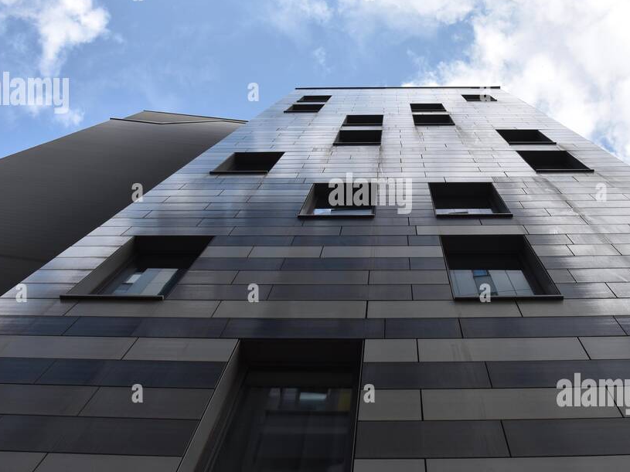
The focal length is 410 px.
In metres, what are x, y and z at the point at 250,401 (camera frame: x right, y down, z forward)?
(-1.00, 2.74, 7.12)

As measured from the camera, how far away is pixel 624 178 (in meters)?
11.9

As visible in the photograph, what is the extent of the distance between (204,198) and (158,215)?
146 centimetres

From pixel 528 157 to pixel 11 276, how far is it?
56.8ft

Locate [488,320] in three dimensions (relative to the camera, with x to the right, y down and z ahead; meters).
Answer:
(3.16, 1.53, 7.18)

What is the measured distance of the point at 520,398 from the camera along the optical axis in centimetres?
579

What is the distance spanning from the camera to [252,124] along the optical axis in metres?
20.0

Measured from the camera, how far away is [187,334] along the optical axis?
303 inches

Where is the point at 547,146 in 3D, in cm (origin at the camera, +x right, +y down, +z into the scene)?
(900, -346, 1487)

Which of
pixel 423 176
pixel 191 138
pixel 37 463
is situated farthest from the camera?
pixel 191 138

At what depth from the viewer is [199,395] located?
6.52 metres

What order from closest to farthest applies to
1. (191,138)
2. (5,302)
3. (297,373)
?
(297,373) < (5,302) < (191,138)

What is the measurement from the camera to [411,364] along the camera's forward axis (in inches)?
259

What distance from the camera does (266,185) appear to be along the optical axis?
1334 centimetres

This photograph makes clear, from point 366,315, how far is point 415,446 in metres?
2.66

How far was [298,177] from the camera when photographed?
1367cm

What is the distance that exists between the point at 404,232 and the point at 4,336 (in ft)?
26.6

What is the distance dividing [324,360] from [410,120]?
1457cm

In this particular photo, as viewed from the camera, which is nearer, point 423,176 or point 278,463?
point 278,463

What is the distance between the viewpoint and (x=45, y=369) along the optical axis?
24.0 feet

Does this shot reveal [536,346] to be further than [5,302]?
No

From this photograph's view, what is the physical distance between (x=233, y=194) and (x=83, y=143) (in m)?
16.2

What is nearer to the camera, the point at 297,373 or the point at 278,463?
the point at 278,463
